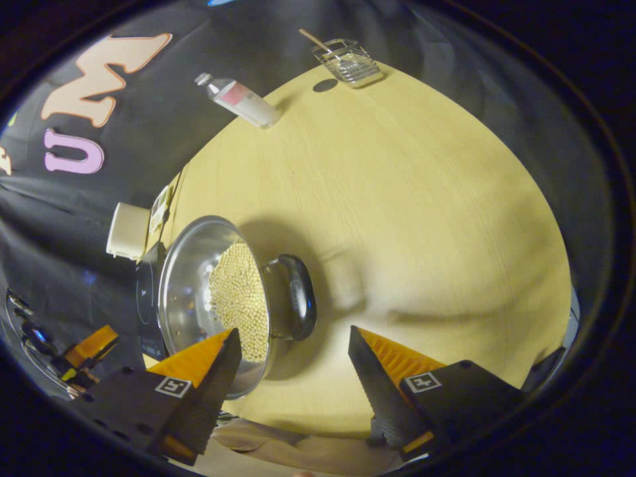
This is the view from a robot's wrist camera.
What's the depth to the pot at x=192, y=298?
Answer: approximately 31.1 cm
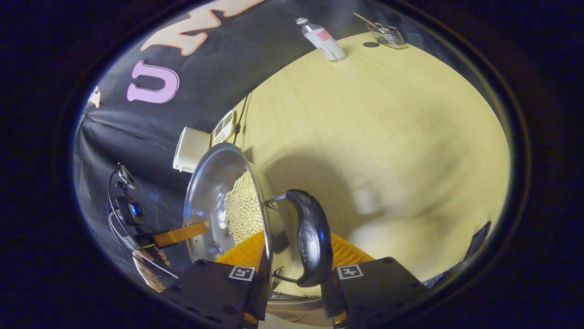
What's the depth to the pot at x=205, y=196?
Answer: approximately 31.3 cm
